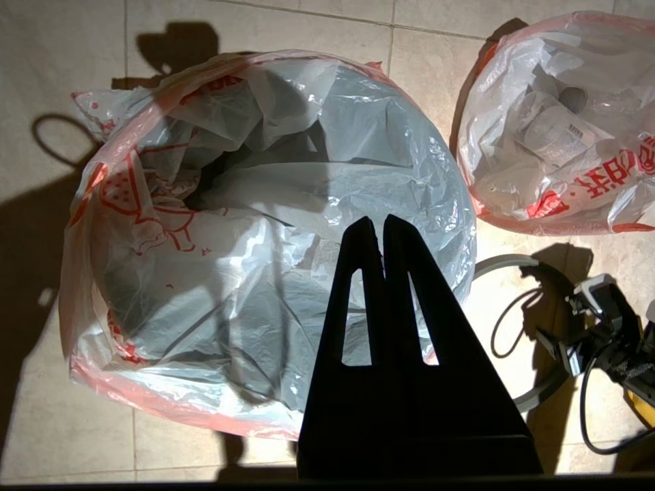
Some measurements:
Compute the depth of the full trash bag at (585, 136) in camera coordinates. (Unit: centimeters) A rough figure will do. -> 43
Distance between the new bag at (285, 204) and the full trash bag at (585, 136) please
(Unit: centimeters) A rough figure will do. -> 31
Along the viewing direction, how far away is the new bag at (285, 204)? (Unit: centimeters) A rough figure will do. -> 33
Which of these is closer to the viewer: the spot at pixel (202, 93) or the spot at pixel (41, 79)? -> spot at pixel (202, 93)
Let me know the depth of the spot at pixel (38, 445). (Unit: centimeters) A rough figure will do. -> 58
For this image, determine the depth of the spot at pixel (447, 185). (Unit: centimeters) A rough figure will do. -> 30
